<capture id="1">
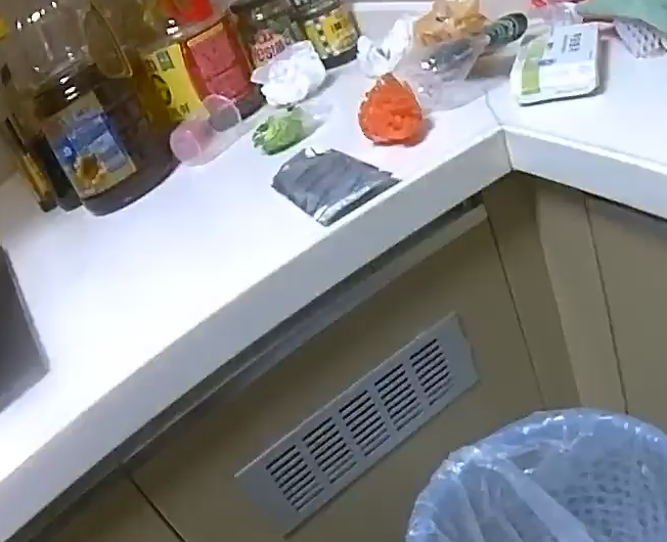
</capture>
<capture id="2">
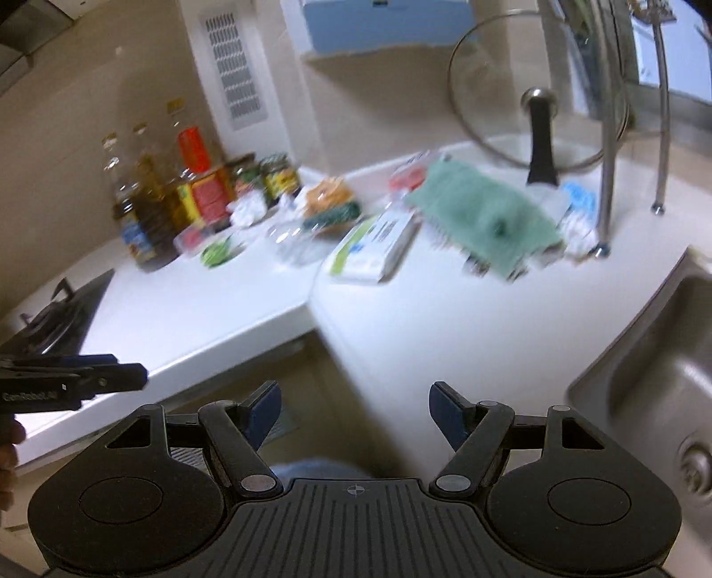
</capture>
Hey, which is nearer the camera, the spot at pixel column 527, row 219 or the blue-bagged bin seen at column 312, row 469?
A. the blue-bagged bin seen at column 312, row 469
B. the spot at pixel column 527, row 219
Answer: B
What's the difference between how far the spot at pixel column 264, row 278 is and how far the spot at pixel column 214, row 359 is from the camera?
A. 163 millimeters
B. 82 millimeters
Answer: B
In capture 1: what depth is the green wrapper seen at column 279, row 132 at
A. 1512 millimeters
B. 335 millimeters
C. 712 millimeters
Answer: C
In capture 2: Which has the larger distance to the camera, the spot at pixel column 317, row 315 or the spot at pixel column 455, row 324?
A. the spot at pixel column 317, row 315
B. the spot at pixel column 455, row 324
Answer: A
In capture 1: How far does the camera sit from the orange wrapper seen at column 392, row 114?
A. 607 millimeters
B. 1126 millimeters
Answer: A
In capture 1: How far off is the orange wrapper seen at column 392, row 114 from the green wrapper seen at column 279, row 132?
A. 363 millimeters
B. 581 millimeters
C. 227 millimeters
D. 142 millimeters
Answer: D
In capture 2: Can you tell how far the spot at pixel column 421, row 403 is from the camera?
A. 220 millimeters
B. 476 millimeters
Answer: A
